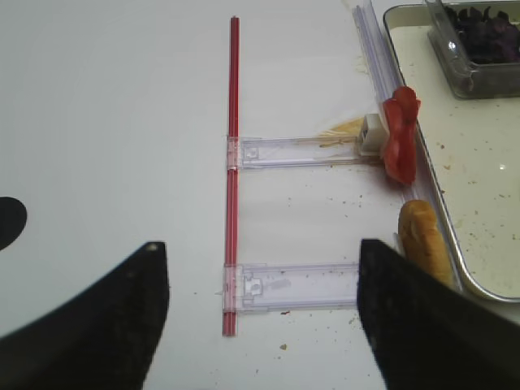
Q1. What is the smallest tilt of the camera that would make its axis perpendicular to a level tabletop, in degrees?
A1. 31

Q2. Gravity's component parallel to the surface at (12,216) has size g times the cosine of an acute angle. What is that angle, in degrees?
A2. 89

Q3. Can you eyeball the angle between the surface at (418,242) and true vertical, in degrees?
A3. 4

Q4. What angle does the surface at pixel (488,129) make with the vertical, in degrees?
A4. 89

